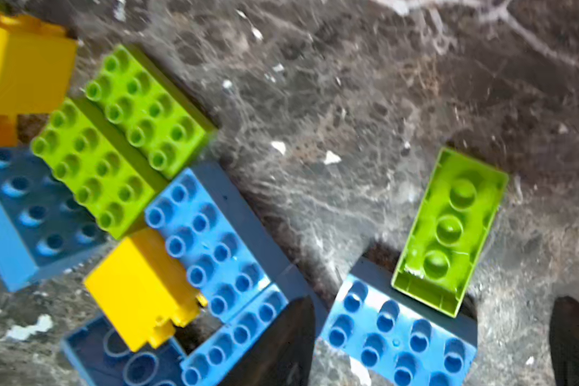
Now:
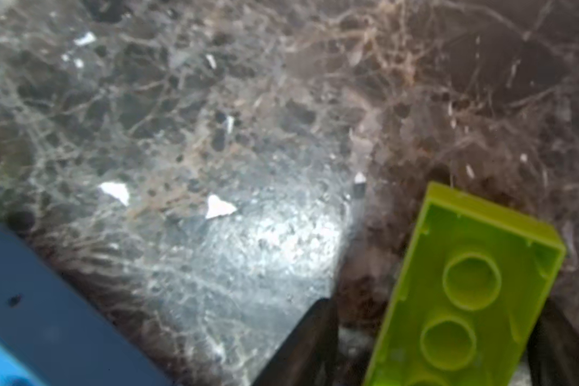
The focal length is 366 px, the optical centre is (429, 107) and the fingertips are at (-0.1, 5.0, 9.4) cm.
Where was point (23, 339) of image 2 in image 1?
[230, 215]
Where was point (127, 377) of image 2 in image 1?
[270, 251]
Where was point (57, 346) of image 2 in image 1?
[242, 225]
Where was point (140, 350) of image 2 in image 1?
[276, 242]
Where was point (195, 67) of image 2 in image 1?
[330, 83]
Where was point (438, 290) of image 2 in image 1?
[445, 201]
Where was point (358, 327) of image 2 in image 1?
[399, 232]
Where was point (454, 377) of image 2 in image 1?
[450, 252]
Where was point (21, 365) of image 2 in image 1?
[231, 226]
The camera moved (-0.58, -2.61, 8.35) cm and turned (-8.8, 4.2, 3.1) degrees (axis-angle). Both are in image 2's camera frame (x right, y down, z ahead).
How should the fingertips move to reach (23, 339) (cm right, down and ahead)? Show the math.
Match in image 1: (230, 215)
Lens distortion: small
With the camera's turn undone = (230, 215) rotated by (8.8, -4.2, -3.1) degrees = (206, 171)
Shift in x = 206 − 23 = 183 px
Pixels from centre = 206 − 429 = -223 px
Depth = (focal length × move right − pixels from centre × move ahead) ÷ shift = (366 × (-0.58) − (-223) × 8.35) ÷ 183 = (-212.28 − (-1862.05)) ÷ 183 = 1649.77 ÷ 183 = 9.0 cm
Right of the camera ≈ -10.1 cm
Down from the camera ≈ 5.3 cm
Offset = (right, down, depth) − fingertips = (-10.1, 5.3, 9.0) − (-0.1, 5.0, 9.4) = (-10.0, 0.3, -0.4) cm
If I closed now, would that point be between the fingertips? no
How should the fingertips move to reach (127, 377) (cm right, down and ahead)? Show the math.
Match in image 1: (270, 251)
Lens distortion: small
With the camera's turn undone = (270, 251) rotated by (8.8, -4.2, -3.1) degrees = (252, 202)
Shift in y = 202 − 377 = -175 px
Pixels from centre = 202 − 107 = 95 px
Depth = (focal length × move down − pixels from centre × move ahead) ÷ shift = (366 × (-2.61) − 95 × 8.35) ÷ (-175) = (-955.26 − 793.25) ÷ (-175) = -1748.51 ÷ (-175) = 10.0 cm
Right of the camera ≈ -8.3 cm
Down from the camera ≈ 6.9 cm
Offset = (right, down, depth) − fingertips = (-8.3, 6.9, 10.0) − (-0.1, 5.0, 9.4) = (-8.2, 1.9, 0.6) cm
If I closed now, would that point be between the fingertips? no
